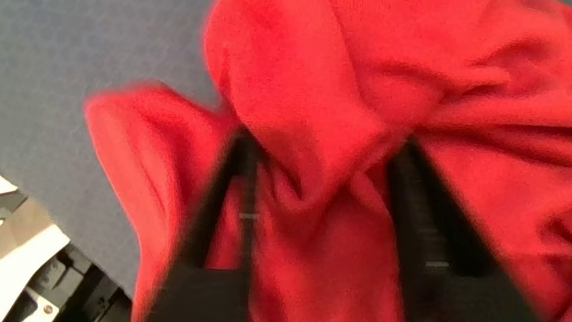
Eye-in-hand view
Pixel 12,77 appears at a camera distance of 19.4 cm.
Pixel 156,7 lies at a distance from pixel 21,110 of about 7.7 cm.
Relative to the camera, pixel 156,7 sits at a depth of 18.3 cm.
In this image, the depth of pixel 114,236 is roughly 20.5 cm.
